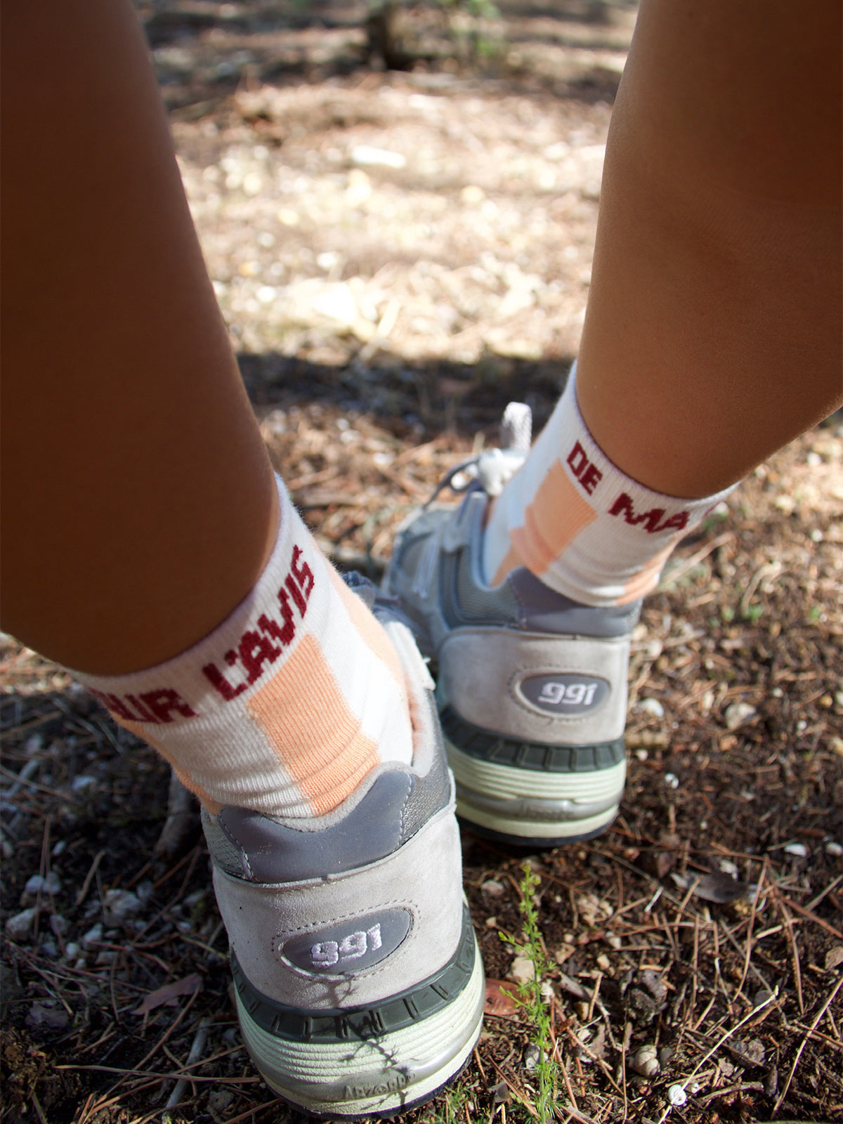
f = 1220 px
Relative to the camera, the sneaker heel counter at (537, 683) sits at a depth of 50.8 centimetres.
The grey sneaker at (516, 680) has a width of 9.1 centimetres.
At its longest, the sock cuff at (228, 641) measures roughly 7.5 centimetres.
